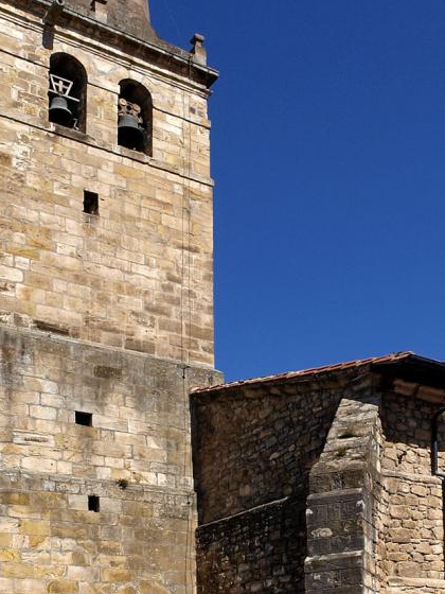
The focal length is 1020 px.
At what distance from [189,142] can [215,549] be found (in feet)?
25.9

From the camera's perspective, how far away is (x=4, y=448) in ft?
50.1

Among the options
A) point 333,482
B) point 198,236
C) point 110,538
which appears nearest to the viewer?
point 333,482

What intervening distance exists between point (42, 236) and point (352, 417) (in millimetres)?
6343

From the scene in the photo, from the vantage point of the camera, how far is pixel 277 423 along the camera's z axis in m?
15.6

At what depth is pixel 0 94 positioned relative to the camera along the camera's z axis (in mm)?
17502

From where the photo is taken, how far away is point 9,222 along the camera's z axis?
16767 mm

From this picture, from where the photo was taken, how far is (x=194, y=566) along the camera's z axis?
16.6 m

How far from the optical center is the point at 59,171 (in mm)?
17707

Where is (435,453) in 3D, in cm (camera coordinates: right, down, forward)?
(300, 220, 1438)

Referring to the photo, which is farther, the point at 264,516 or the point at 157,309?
the point at 157,309

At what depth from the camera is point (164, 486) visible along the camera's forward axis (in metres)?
16.8

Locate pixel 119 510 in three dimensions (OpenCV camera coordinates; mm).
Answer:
(-1632, 3370, 16078)

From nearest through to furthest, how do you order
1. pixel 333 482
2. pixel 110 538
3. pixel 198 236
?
pixel 333 482
pixel 110 538
pixel 198 236

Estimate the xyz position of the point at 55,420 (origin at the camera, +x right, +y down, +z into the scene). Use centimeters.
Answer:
(-261, 193, 1591)

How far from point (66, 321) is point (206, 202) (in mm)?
4198

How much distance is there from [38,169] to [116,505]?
5.84 m

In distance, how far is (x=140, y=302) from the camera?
706 inches

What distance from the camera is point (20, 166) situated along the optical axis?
1725 centimetres

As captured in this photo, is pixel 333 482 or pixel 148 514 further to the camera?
pixel 148 514

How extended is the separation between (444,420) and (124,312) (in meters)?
5.92

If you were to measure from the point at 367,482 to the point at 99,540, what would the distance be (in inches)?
193
